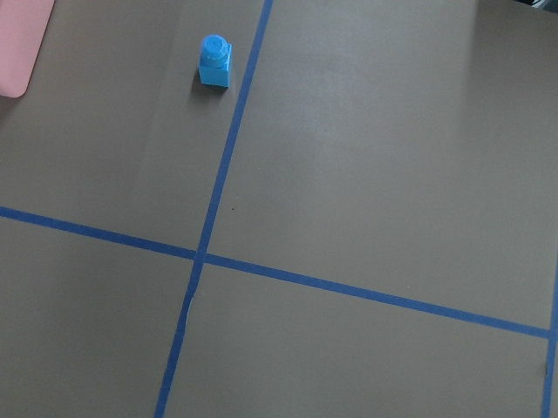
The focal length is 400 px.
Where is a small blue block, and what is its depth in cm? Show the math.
Pixel: (215, 52)
Opposite edges: (200, 59), (231, 61)
Apparent size = sqrt((231 - 200)**2 + (61 - 59)**2) = 31 px
Physical size ~ 3.2 cm
Depth = focal length * physical size / apparent size = 400 * 3.2 / 31 = 41.3 cm
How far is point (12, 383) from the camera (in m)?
0.384
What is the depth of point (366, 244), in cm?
44.3
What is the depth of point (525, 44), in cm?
50.3
